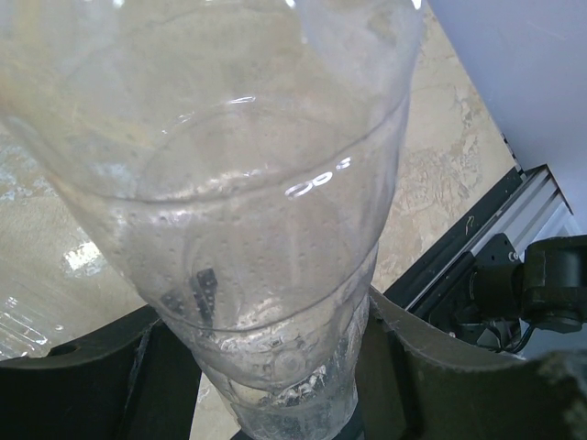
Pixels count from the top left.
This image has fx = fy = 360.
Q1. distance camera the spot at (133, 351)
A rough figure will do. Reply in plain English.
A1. 74 mm or so.

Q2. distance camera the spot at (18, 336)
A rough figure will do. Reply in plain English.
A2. 244 mm or so.

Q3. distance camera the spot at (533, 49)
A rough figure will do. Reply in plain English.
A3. 520 mm or so.

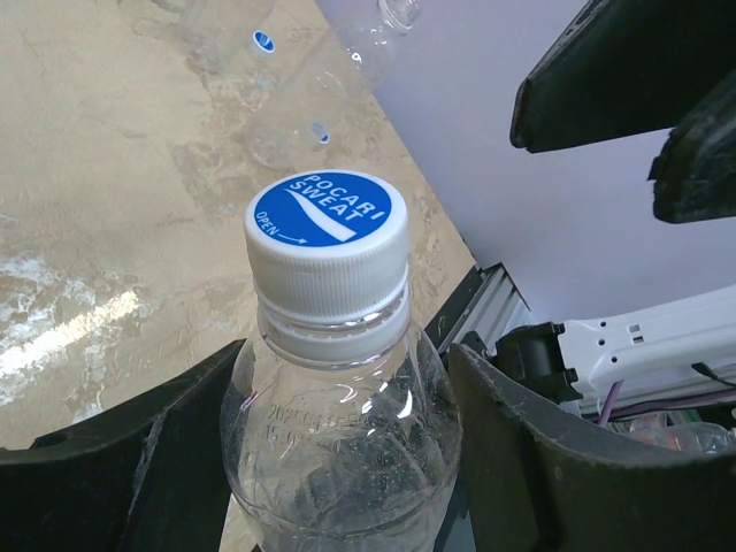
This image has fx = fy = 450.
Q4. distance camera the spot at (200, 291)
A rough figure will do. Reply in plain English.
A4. 358 mm or so.

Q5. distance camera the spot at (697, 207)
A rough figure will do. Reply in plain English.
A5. 68 mm or so.

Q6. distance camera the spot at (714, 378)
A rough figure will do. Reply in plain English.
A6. 642 mm or so.

